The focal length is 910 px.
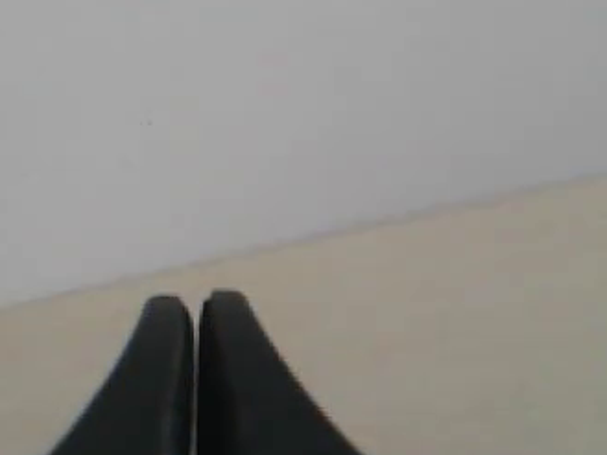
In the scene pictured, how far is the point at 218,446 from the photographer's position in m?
0.094

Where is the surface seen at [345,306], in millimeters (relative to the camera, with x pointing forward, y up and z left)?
(621, -52, -27)

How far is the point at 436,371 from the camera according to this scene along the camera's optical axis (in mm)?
547

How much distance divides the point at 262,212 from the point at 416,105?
0.455 ft

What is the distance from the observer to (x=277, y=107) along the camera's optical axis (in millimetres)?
657

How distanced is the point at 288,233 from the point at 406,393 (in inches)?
8.08

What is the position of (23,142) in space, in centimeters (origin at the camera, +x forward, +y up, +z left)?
(63.2, 5.9, 20.0)

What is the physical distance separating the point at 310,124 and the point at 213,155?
7.6 cm

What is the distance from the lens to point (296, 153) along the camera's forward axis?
0.677m

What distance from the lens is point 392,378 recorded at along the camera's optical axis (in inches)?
21.47

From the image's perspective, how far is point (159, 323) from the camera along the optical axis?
10.9cm

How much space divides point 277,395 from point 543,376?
1.501ft

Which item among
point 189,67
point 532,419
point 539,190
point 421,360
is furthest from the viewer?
point 539,190

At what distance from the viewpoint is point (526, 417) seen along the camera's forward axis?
0.500m

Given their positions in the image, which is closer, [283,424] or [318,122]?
[283,424]

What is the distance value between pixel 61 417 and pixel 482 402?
0.245 meters

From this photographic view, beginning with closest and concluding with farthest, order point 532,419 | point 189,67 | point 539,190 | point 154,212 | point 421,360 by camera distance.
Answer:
point 532,419, point 421,360, point 189,67, point 154,212, point 539,190

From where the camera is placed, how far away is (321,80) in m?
0.655

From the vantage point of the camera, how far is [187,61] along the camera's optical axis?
629 mm

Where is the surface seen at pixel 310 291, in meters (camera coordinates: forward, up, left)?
(0.645, -0.044, -0.005)

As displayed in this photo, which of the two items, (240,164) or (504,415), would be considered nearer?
(504,415)

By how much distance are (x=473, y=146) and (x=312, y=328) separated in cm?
20.2

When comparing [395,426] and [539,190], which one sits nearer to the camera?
[395,426]
